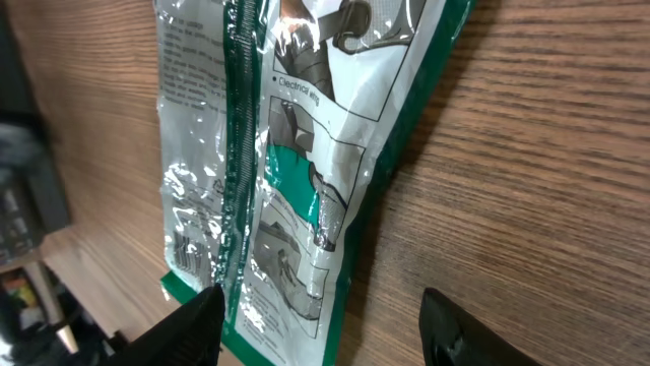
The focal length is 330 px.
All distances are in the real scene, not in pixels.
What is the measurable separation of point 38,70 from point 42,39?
50mm

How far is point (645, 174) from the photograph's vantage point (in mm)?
72

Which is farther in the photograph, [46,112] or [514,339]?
[46,112]

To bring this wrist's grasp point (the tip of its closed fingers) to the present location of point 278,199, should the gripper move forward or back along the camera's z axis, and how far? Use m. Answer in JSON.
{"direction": "forward", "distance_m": 0.038}

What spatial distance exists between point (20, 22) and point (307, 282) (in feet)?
1.218

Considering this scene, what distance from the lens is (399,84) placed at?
0.086 meters

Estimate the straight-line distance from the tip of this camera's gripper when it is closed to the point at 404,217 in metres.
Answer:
0.041

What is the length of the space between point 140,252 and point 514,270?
30.0 centimetres

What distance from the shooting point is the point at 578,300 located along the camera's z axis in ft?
0.290

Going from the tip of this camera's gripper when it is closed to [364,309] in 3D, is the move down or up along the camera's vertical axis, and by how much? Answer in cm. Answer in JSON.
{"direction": "down", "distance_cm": 1.9}

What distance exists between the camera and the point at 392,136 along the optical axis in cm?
9.5

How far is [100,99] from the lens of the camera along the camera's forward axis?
0.245m

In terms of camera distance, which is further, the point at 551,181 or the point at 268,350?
the point at 268,350

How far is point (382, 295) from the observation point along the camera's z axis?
0.131 meters

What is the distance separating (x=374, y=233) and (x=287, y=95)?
0.194 feet

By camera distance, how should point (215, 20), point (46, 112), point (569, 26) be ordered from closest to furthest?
point (569, 26) → point (215, 20) → point (46, 112)

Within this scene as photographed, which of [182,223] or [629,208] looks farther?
[182,223]

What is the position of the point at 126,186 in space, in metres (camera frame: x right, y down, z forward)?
(-0.159, 0.004, 0.266)

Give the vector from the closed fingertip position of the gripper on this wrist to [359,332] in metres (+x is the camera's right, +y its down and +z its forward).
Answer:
(0.017, 0.033, 0.052)

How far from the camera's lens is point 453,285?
11.0 cm

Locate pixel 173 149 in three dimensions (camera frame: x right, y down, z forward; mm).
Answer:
(-77, -17, 170)

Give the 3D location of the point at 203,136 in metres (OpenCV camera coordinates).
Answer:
(-0.056, -0.021, 0.156)

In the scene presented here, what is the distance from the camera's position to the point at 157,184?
0.750ft

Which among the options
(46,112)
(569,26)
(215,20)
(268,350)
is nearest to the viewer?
(569,26)

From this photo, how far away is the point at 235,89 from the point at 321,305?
93 mm

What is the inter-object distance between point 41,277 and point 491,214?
2.086m

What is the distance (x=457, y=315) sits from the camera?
0.243 feet
